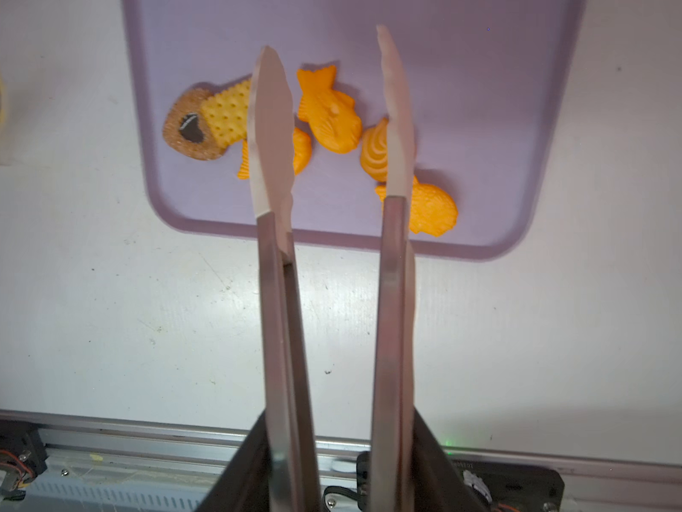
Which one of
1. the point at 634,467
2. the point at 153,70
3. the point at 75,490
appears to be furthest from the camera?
the point at 75,490

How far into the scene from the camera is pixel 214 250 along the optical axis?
269 millimetres

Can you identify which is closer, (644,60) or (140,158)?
(644,60)

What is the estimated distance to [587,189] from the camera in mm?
214

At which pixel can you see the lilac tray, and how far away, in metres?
[478,88], 0.206 metres

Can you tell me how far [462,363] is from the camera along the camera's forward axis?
10.40 inches

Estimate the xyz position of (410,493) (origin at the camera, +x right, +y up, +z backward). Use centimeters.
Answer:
(1.7, -5.4, -7.0)

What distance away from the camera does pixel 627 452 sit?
26.3 cm

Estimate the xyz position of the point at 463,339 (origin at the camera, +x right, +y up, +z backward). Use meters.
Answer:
(0.111, -0.071, -0.258)

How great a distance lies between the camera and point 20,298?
0.316m

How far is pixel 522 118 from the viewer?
207mm

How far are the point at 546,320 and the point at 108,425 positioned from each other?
0.487 metres

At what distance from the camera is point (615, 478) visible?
0.892 feet

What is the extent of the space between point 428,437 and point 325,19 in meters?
0.246

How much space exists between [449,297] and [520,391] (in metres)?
0.110

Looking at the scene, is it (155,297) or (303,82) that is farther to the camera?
(155,297)

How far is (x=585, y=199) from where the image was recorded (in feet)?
0.707

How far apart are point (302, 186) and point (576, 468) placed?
360 mm
